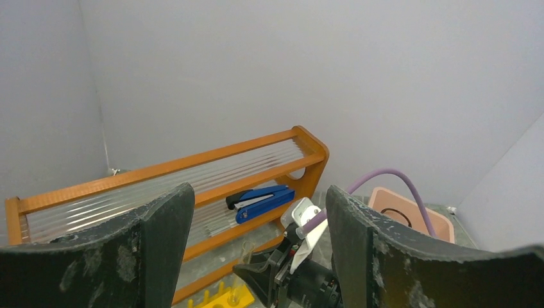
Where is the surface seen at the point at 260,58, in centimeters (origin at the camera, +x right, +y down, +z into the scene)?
(-2.6, -22.9, 65.3)

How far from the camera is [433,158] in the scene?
0.866 meters

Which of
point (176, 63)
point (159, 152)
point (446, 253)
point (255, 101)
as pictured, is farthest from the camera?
point (159, 152)

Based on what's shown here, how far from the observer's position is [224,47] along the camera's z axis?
634 mm

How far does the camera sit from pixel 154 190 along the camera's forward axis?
437 millimetres

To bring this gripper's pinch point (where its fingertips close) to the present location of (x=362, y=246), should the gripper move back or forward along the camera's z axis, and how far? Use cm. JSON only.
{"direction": "back", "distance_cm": 5.9}

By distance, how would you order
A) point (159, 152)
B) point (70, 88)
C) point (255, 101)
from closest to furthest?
point (70, 88) → point (255, 101) → point (159, 152)

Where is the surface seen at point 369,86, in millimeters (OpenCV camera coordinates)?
(253, -176, 709)

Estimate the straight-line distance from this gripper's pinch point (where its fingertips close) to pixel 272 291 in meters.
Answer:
0.261

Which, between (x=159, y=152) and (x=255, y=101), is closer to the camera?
(x=255, y=101)

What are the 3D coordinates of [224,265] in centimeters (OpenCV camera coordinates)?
(-10.7, 24.9, 62.5)

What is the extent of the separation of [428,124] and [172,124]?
0.716 metres

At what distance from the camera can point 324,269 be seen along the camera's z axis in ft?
1.156

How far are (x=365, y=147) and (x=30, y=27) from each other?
2.573 ft

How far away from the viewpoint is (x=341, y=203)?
117mm

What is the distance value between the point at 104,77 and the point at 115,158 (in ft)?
0.833

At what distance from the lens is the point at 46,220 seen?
13.77 inches

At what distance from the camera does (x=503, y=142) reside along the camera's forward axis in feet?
2.749

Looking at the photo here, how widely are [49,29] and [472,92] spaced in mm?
952

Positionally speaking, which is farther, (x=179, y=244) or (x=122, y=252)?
(x=179, y=244)

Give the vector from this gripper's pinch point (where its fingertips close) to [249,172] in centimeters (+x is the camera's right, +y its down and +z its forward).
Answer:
(-3.3, 1.3, 34.1)

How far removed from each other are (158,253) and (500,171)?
3.581 ft

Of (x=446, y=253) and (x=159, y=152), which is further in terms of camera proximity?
(x=159, y=152)

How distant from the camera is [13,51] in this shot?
1.291ft

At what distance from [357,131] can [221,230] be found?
0.475m

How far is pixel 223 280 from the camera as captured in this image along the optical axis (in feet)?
2.025

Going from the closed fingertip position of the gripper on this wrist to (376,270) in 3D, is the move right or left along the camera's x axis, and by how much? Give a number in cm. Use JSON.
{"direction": "right", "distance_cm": 3.6}
